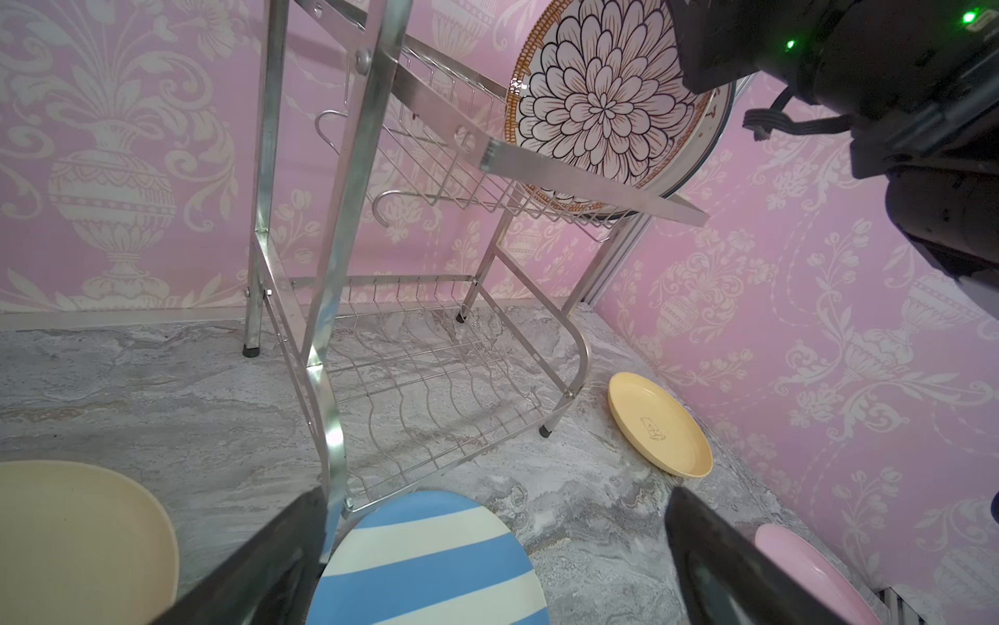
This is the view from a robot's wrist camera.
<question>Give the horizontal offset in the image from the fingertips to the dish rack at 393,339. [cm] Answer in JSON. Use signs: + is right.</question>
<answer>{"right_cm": -14.4}</answer>
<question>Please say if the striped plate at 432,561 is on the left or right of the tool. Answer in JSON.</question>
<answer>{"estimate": "left"}</answer>
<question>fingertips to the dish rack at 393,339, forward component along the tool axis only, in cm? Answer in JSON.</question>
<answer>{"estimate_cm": 37.7}</answer>
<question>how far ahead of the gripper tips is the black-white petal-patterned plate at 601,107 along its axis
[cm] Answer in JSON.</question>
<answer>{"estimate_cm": 32.8}</answer>
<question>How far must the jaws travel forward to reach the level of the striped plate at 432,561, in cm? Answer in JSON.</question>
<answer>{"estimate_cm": 12.6}</answer>
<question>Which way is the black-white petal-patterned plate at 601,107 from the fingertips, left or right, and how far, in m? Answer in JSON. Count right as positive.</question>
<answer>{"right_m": 0.110}</answer>
